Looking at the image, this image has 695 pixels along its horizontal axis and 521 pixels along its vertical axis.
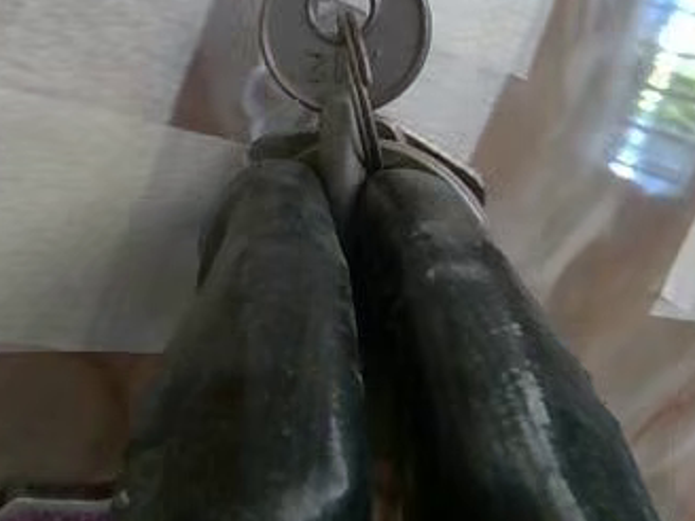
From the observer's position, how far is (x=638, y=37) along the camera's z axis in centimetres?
17.4

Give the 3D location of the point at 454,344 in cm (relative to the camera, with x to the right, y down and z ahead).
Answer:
(0.8, 0.6, 6.5)

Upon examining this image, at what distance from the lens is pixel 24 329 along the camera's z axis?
0.11 meters

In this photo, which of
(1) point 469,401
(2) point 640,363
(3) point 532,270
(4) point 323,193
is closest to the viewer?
(1) point 469,401

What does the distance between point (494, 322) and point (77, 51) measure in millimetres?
58

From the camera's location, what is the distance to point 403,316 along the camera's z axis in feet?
0.23

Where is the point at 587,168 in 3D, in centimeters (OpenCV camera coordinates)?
(5.1, -2.0, 18.6)

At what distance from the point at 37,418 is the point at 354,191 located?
2.14 inches

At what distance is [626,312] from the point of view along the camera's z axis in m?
0.24

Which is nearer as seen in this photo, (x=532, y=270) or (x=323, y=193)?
(x=323, y=193)

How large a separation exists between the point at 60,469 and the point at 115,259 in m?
0.04

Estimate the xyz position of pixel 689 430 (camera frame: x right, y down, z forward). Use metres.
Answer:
(0.123, 0.061, 0.332)

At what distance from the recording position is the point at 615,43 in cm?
16.9

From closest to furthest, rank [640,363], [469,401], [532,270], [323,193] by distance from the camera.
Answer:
[469,401], [323,193], [532,270], [640,363]

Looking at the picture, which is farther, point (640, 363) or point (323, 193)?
point (640, 363)

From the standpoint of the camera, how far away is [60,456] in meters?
0.12

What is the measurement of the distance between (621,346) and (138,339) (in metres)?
0.16

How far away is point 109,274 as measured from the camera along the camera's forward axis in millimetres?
114

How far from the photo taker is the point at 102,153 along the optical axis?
0.340 ft

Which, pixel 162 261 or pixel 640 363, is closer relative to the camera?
pixel 162 261

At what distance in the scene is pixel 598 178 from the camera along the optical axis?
0.19m

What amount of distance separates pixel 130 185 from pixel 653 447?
253 millimetres

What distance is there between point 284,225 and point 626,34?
11.0cm
